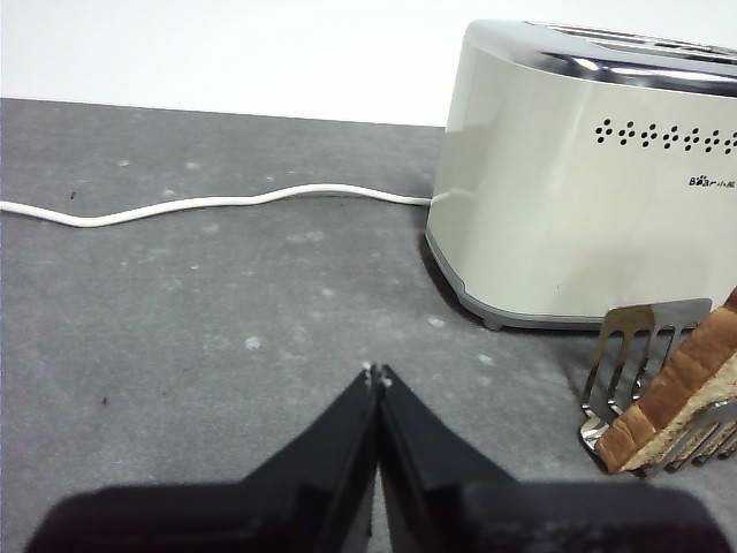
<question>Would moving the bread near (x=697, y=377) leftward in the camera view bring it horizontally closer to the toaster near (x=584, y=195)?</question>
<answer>yes</answer>
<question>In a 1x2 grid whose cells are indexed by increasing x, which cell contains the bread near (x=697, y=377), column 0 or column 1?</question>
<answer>column 1</answer>
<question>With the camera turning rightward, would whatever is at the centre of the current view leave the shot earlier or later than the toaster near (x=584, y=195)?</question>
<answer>earlier</answer>
